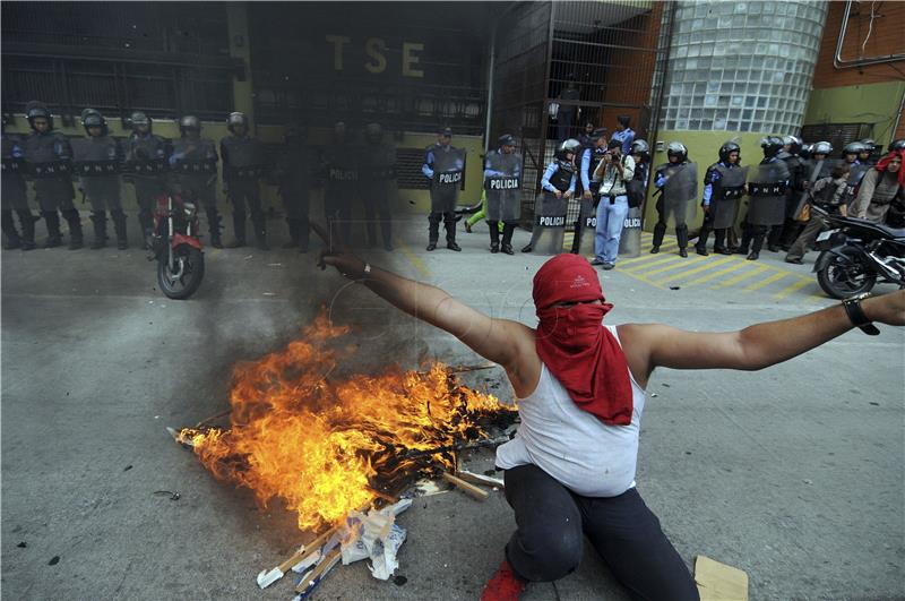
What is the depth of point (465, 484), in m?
2.367
